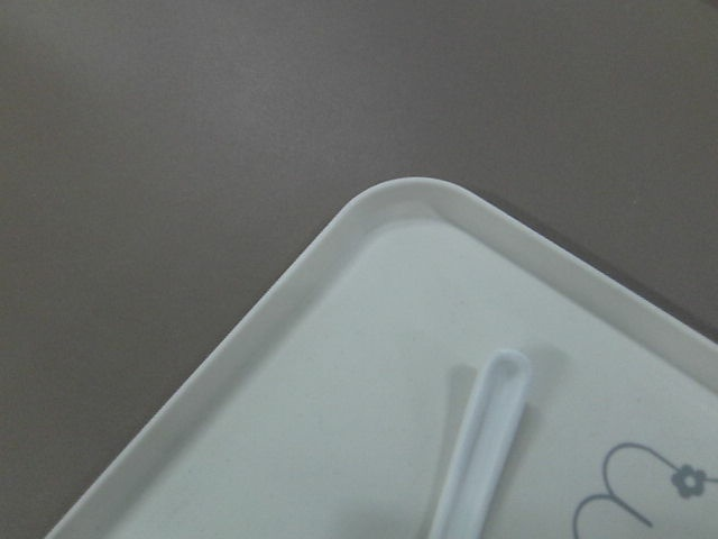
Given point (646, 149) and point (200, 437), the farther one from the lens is point (646, 149).
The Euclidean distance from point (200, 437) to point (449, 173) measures fourteen centimetres.
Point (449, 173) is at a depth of twenty-one centimetres.
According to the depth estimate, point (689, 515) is sixteen centimetres from the camera.
